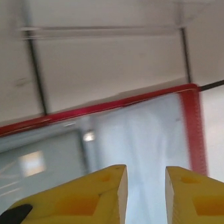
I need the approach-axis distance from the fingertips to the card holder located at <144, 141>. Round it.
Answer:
7 centimeters.
